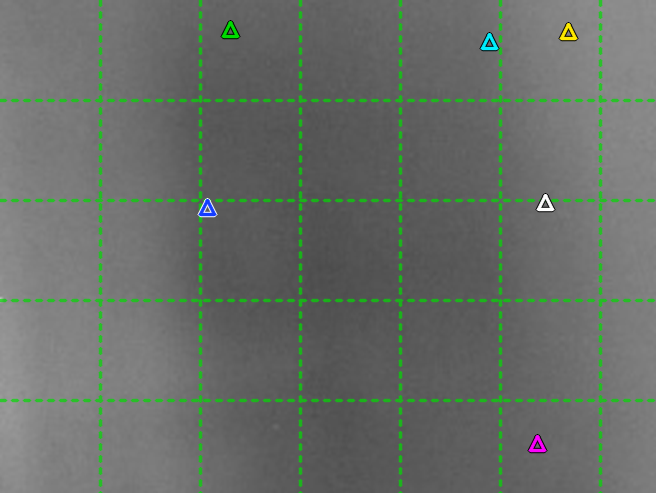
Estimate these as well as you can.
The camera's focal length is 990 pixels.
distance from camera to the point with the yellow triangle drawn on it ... 40.1cm.
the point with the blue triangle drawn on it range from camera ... 35.5cm.
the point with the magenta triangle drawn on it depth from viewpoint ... 38.3cm.
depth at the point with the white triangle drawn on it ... 39.2cm.
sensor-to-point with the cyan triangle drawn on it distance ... 39.1cm.
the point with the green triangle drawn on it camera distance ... 36.3cm.
